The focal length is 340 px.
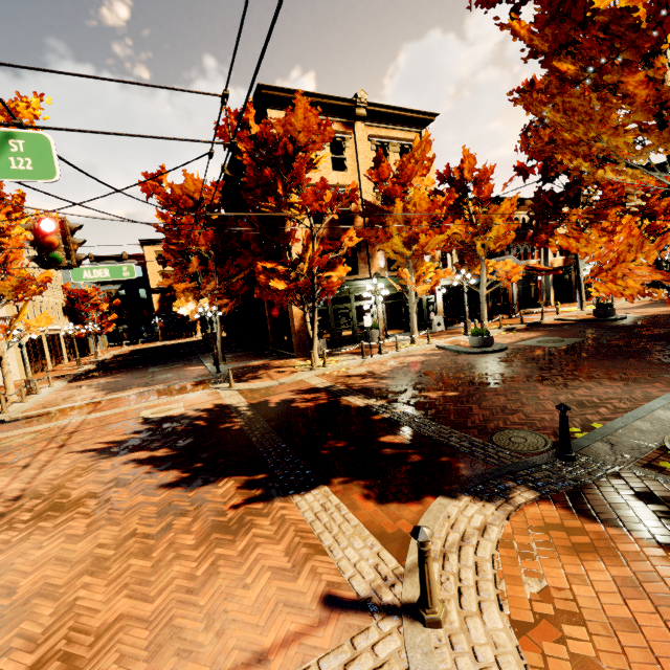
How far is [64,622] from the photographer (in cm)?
359

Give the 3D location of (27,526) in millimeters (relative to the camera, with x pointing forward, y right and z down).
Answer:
(5523, -5066, 3150)

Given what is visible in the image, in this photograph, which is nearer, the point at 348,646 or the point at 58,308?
the point at 348,646

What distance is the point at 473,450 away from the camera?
614cm

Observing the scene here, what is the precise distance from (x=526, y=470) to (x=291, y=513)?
362 centimetres

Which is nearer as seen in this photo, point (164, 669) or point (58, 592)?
point (164, 669)

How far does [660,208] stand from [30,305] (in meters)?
52.3

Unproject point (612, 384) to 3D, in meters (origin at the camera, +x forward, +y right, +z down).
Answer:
(8.65, 7.18, 1.28)

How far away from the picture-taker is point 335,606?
11.1 ft

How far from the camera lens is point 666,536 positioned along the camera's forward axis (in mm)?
3576

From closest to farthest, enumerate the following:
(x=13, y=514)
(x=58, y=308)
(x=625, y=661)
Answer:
(x=625, y=661)
(x=13, y=514)
(x=58, y=308)

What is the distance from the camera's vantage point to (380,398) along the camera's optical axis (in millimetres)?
9945

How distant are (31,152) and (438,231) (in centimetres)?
1649

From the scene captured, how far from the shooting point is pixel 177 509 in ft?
17.9

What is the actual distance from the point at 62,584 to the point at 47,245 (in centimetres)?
541

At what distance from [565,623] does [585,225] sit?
87.0 feet

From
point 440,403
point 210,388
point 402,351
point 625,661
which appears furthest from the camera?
point 402,351

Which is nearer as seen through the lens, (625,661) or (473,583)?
(625,661)

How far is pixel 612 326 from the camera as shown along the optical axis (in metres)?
17.0

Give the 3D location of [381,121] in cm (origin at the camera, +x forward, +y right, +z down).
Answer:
(2053, 286, -1306)

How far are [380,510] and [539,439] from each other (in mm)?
3546

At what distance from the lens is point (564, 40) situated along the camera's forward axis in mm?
4465

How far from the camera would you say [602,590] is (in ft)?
10.4
